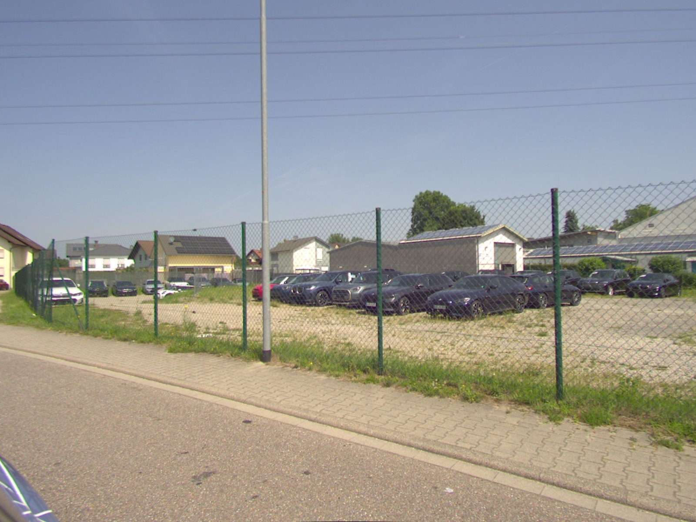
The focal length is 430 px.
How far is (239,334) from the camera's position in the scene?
12339mm

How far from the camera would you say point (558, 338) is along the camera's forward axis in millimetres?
10718

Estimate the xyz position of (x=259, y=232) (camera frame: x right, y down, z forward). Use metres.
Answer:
(-1.27, -0.40, 6.26)

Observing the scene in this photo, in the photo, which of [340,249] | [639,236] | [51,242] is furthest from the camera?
[639,236]

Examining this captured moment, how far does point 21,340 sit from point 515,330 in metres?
12.0

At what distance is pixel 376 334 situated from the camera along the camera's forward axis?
1194 centimetres

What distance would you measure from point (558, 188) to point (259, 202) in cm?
393

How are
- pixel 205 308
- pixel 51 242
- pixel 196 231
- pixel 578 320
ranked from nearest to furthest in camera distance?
pixel 196 231
pixel 51 242
pixel 578 320
pixel 205 308

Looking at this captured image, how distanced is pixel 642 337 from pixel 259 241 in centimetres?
1007

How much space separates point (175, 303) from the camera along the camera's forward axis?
2597 cm

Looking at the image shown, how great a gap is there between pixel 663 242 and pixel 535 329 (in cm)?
6187

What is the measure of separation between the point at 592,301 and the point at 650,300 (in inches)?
113

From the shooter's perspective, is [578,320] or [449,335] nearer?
[449,335]

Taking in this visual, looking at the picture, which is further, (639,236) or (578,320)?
(639,236)

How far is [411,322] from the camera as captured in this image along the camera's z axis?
1420cm

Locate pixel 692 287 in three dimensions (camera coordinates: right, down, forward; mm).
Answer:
(21528, 1627, 26921)

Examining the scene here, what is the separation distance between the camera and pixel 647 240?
61.8m

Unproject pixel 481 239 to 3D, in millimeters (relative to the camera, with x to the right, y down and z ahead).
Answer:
(12410, -1976, 40290)

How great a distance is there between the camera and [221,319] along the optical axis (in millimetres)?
16556

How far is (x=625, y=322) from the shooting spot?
1344 cm

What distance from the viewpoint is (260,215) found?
637cm

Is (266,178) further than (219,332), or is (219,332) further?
(219,332)

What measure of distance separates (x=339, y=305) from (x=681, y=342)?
12.0m
